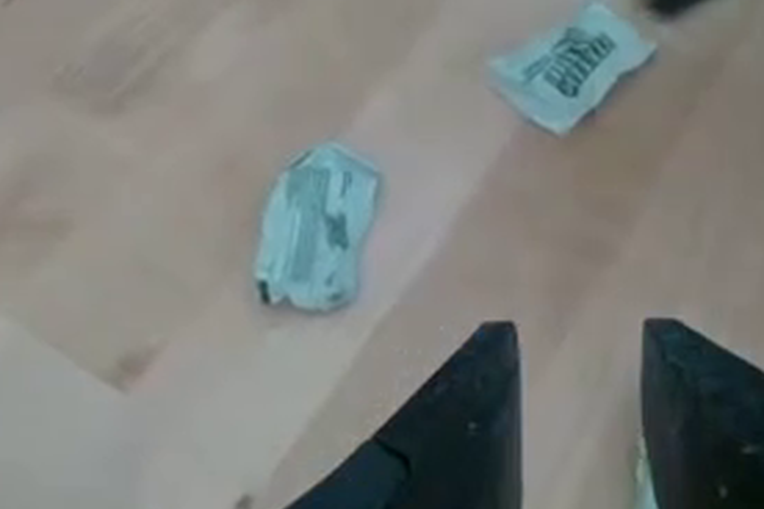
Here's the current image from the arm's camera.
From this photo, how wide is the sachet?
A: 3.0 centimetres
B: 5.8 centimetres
A: 3.0 centimetres

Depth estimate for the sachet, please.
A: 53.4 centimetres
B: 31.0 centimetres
B: 31.0 centimetres

